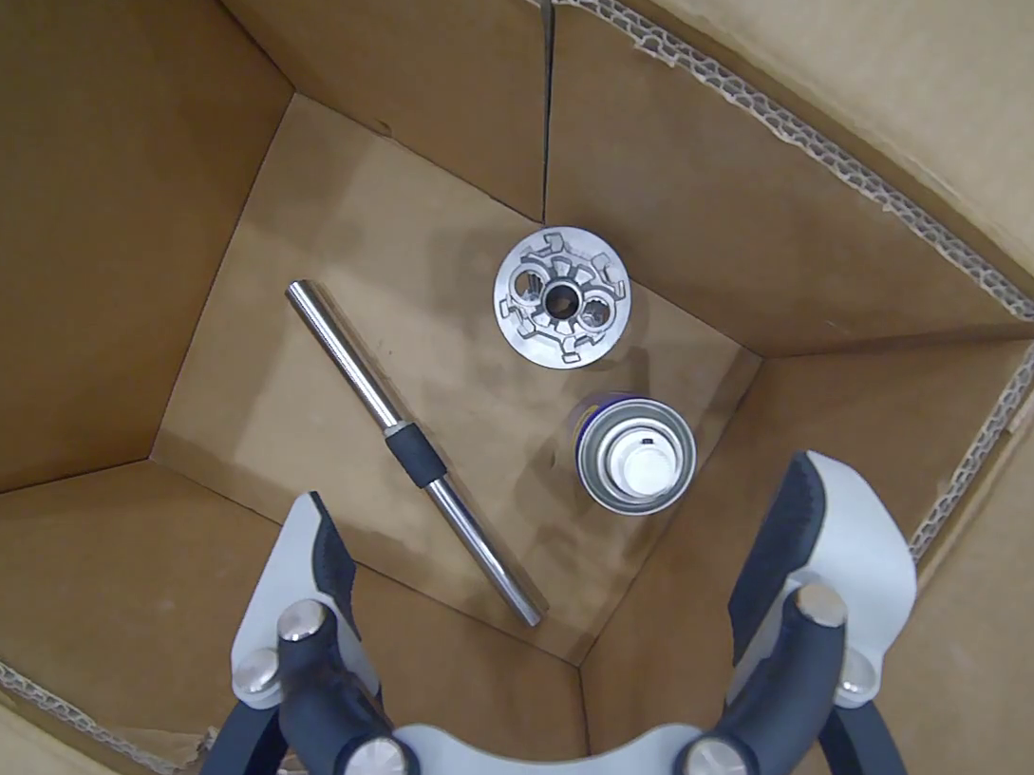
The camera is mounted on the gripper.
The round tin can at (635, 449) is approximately 5 cm in width.
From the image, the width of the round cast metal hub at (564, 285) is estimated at 6 cm.
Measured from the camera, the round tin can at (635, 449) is 16 cm away.
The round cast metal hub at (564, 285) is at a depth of 20 cm.
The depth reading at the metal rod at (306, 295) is 24 cm.
